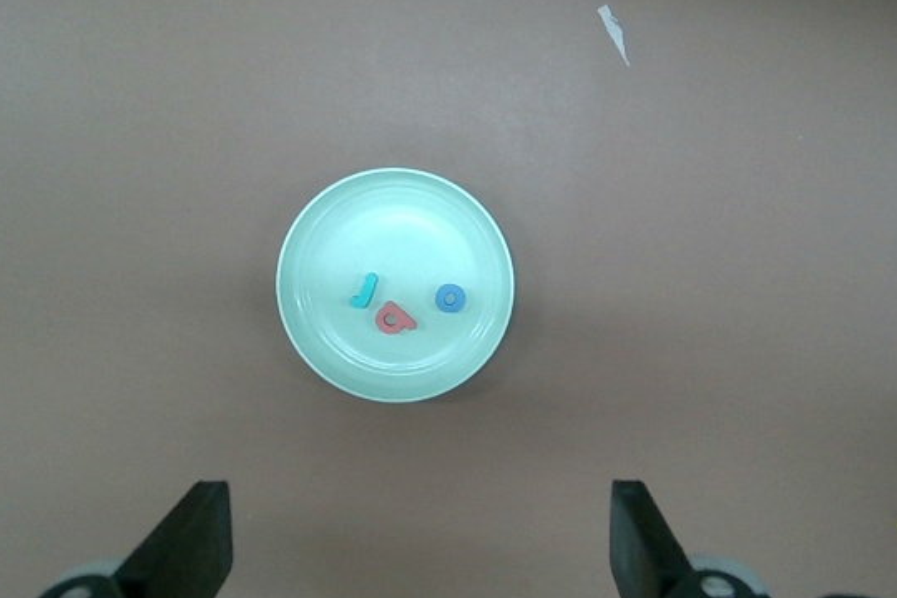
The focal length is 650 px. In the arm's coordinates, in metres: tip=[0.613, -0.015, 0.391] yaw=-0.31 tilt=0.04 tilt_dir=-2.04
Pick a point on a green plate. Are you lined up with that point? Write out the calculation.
Green plate: at (401, 226)
Spot straight below the gripper: (455, 265)
Error right in the image ≈ -0.046 m
Error up in the image ≈ 0.033 m
Image right, in the arm's axes = (cos(yaw), sin(yaw)) = (cos(-0.31), sin(-0.31)) = (0.952, -0.305)
Image up, in the arm's axes = (-sin(yaw), cos(yaw)) = (0.305, 0.952)
Move = error right · image right + error up · image up = -0.046 · (0.952, -0.305) + 0.033 · (0.305, 0.952) = (-0.034, 0.045) m
Target = tip + move = (0.613, -0.015) + (-0.034, 0.045) = (0.579, 0.030) m
Length of the move = √((-0.034)² + 0.045²) = 0.056 m
Lined up (within 0.02 m)? 0.056 ≥ 0.02, so no
